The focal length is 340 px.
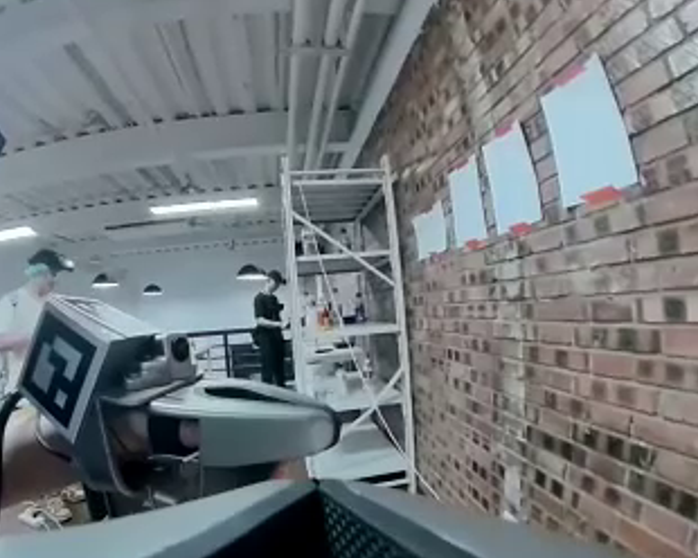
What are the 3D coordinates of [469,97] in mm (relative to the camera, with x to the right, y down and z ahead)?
(425, -634, 1097)

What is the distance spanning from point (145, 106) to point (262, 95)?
1.00 m

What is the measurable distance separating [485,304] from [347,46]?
1.50 metres

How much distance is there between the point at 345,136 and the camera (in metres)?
2.92

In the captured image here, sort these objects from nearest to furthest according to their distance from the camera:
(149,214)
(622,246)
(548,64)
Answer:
(622,246) → (548,64) → (149,214)

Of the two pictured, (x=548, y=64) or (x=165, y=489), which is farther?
(x=548, y=64)

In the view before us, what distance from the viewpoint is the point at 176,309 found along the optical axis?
12.369ft

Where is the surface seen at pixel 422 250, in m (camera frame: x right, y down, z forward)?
(0.351, -0.136, 1.616)

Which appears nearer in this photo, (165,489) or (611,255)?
(165,489)

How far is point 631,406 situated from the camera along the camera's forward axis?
567 mm

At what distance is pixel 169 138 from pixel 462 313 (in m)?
2.83

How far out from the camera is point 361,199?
7.194 feet

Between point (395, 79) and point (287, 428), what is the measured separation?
1.99 m

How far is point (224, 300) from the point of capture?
388.6 centimetres

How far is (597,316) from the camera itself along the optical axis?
671 millimetres

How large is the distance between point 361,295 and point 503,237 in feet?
4.62

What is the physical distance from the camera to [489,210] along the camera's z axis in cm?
106.5

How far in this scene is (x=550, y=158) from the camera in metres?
0.78

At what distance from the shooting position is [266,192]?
147.37 inches

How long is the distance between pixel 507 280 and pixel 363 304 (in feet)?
4.58

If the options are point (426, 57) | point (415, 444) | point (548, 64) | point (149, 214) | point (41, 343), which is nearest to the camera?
point (41, 343)

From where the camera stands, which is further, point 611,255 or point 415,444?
point 415,444

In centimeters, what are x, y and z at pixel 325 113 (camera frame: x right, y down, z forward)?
(-16.1, -122.4, 238.0)
